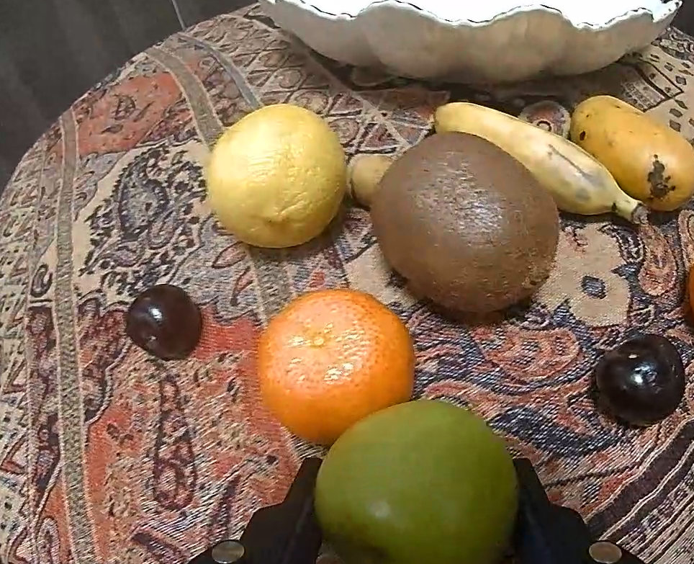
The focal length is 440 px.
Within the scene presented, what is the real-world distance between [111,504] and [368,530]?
4.25 inches

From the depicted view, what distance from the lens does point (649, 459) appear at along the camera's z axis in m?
0.11

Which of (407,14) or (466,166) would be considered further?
(407,14)

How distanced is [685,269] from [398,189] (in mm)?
125

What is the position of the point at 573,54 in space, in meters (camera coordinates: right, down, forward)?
(0.109, -0.124, 0.186)

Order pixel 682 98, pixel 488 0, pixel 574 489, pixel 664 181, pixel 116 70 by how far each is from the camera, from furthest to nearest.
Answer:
1. pixel 116 70
2. pixel 488 0
3. pixel 682 98
4. pixel 664 181
5. pixel 574 489

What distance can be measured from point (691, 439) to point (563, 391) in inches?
1.98

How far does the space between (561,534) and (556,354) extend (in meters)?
0.08

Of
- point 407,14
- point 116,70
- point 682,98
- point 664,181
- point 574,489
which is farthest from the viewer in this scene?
point 116,70

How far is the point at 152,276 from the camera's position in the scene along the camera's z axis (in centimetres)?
18.8

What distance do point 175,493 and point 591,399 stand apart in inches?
5.60

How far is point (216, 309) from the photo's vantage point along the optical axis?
17.0 centimetres

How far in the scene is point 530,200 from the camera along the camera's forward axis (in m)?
0.13

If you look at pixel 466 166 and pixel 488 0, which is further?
pixel 488 0

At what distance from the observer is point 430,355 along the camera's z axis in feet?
0.47

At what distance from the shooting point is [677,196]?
0.14 meters

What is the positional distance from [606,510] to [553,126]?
0.617 feet

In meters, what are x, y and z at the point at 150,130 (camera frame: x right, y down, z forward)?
(-0.136, -0.107, 0.271)

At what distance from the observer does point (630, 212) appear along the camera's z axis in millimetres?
150

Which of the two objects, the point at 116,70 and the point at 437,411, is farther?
the point at 116,70

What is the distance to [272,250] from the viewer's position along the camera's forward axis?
0.18 metres

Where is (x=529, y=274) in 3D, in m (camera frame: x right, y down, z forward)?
(0.053, -0.003, 0.123)

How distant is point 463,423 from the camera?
3.70 inches
